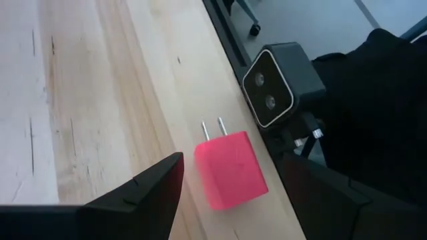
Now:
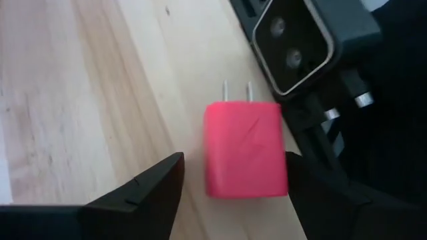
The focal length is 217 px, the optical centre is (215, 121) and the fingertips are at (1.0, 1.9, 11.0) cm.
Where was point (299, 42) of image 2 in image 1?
[274, 91]
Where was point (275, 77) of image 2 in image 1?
[257, 113]
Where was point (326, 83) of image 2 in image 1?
[293, 120]
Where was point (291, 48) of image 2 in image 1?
[269, 94]
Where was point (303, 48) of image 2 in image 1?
[276, 96]
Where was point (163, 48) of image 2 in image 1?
[175, 88]
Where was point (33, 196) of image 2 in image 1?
[74, 198]
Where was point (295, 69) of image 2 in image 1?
[271, 109]
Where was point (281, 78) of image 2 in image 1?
[261, 115]
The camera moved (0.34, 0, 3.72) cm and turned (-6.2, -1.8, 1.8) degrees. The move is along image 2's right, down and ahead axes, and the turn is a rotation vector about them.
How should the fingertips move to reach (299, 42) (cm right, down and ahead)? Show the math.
In image 1: (274, 91)
Lens distortion: small
With the camera's turn undone = (274, 91) rotated by (6.2, 1.8, -1.8) degrees = (281, 64)
Parallax in y = 64 - 42 = 22 px
Pixels from centre = 64 - 121 = -57 px
Depth = (focal length × move down - pixels from centre × move ahead) / parallax = (217 × 0 - (-57) × 3.72) / 22 = (0 - (-212.04)) / 22 = 212.04 / 22 = 9.6 cm
Right of the camera = (x - centre x) × depth / focal length = (299 - 215) × 9.6 / 217 = 3.7 cm
Down from the camera = (y - centre y) × depth / focal length = (42 - 121) × 9.6 / 217 = -3.5 cm
Offset = (right, down, depth) - fingertips = (3.7, -3.5, 9.6) - (1.0, 1.9, 11.0) = (2.7, -5.4, -1.4) cm
Is that point where the fingertips would close? no
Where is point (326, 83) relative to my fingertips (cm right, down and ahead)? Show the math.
In image 1: (293, 120)
Lens distortion: small
With the camera's turn undone = (293, 120) rotated by (6.2, 1.8, -1.8) degrees = (301, 94)
Parallax in x = 301 - 326 = -25 px
Pixels from centre = 301 - 215 = 86 px
Depth = (focal length × move right - pixels from centre × move ahead) / parallax = (217 × 0.34 - 86 × 3.72) / (-25) = (73.78 - 319.92) / (-25) = -246.14 / (-25) = 9.8 cm
Right of the camera = (x - centre x) × depth / focal length = (326 - 215) × 9.8 / 217 = 5.0 cm
Down from the camera = (y - centre y) × depth / focal length = (83 - 121) × 9.8 / 217 = -1.7 cm
Offset = (right, down, depth) - fingertips = (5.0, -1.7, 9.8) - (1.0, 1.9, 11.0) = (4.0, -3.6, -1.2) cm
Is that point where the fingertips would close? no
